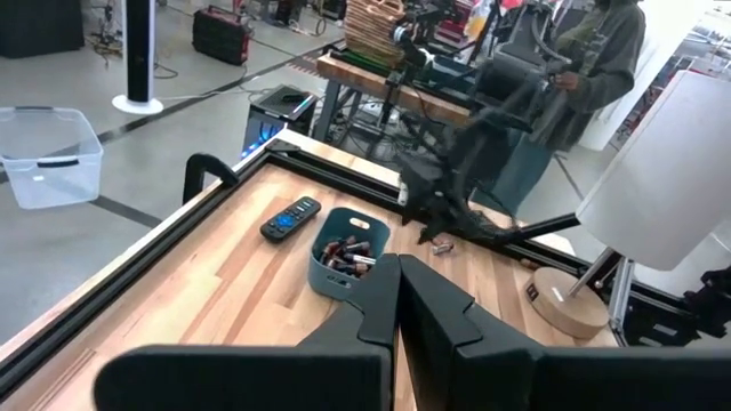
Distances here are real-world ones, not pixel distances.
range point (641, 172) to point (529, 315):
28.3 cm
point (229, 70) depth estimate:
366.1 cm
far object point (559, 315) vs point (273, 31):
Point (273, 31)
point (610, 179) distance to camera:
55.3 cm
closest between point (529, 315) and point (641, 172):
Point (641, 172)
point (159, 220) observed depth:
173.0 cm
